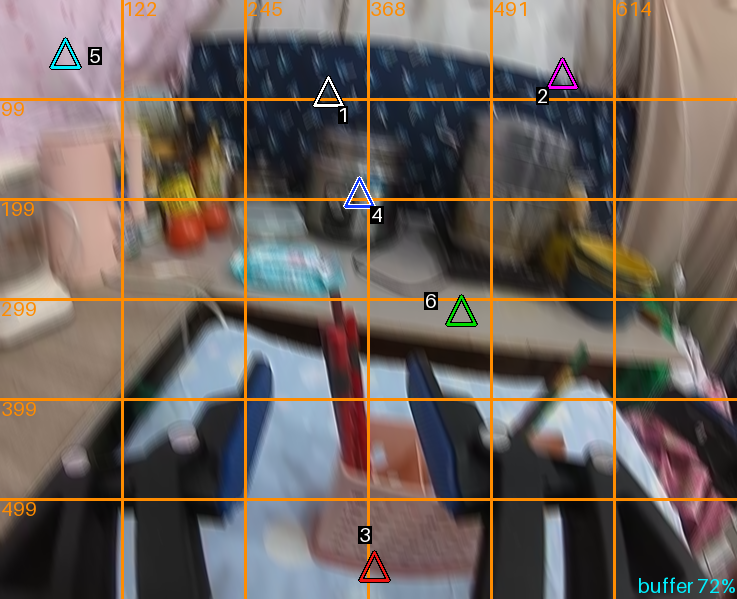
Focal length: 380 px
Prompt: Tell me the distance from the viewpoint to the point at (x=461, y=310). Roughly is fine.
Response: 71 cm

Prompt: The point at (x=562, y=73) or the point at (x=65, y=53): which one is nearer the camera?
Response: the point at (x=65, y=53)

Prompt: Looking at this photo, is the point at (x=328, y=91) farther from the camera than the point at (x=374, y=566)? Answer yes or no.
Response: yes

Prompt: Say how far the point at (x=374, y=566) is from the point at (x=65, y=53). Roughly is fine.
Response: 93 cm

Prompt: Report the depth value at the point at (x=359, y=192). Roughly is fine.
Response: 83 cm

